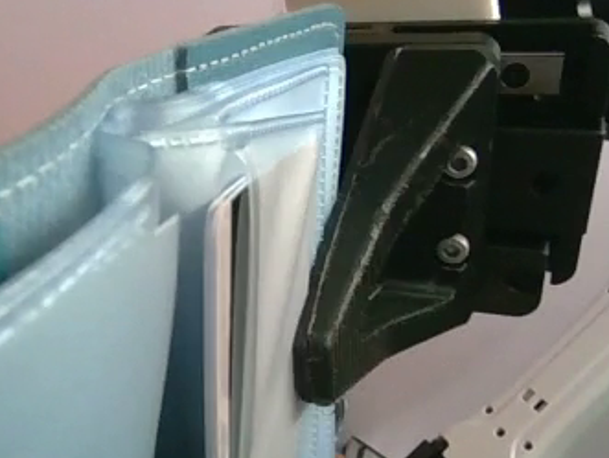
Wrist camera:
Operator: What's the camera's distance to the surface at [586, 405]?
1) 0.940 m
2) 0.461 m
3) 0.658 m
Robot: 2)
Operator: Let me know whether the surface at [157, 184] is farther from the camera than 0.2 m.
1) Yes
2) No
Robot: 2)
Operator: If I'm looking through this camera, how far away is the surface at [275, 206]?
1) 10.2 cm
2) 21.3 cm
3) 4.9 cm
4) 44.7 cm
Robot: 1)
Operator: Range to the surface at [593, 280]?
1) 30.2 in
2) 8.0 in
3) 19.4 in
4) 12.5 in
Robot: 1)
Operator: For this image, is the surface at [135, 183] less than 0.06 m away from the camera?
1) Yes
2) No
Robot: 2)
